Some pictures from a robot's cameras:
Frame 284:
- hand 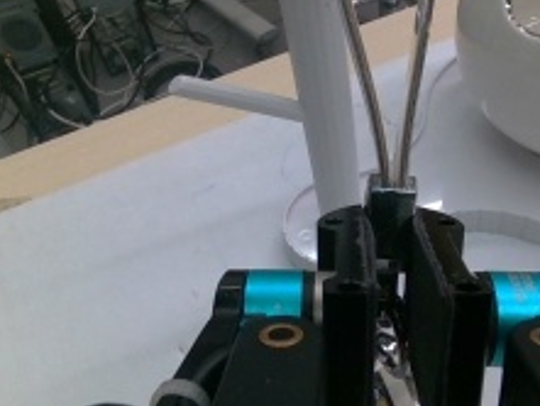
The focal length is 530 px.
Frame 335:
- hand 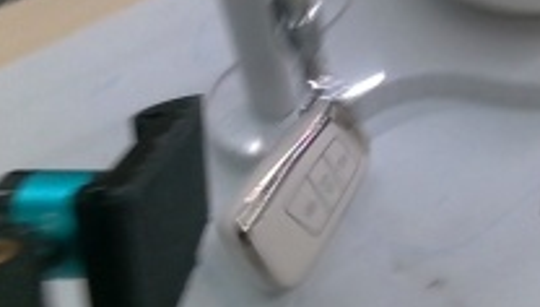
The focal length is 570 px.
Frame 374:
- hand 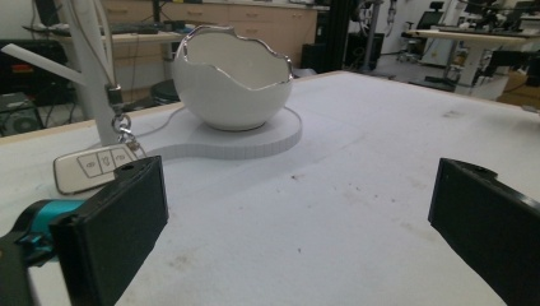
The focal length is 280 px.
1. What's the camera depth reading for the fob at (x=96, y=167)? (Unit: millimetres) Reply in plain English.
The z-distance from the camera to the fob at (x=96, y=167) is 240 millimeters.
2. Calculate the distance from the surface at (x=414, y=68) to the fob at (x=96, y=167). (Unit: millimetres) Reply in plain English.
The vector from the surface at (x=414, y=68) to the fob at (x=96, y=167) has a length of 4064 millimeters.
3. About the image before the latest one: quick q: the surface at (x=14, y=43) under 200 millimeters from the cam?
no
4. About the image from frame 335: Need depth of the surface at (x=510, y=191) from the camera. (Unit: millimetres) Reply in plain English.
Along the camera's viewing axis, the surface at (x=510, y=191) is 207 millimeters out.
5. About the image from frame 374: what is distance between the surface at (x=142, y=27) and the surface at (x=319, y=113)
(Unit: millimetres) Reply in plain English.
The estimated distance from the surface at (x=319, y=113) to the surface at (x=142, y=27) is 1347 millimeters.
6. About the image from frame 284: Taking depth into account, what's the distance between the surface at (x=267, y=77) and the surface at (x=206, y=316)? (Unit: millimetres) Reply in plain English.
The straight-line distance between the surface at (x=267, y=77) and the surface at (x=206, y=316) is 208 millimeters.
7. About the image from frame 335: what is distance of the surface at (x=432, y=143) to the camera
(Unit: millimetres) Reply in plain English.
The surface at (x=432, y=143) has a depth from the camera of 224 millimeters.
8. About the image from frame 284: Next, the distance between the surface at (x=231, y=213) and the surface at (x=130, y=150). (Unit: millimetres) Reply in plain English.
The Euclidean distance from the surface at (x=231, y=213) to the surface at (x=130, y=150) measures 107 millimeters.
